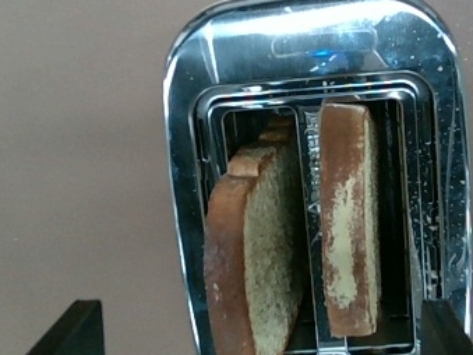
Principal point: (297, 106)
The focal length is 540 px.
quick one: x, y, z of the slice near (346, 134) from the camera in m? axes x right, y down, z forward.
0.020, 0.012, 0.223
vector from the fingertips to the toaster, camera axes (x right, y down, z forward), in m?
-0.003, -0.088, 0.096
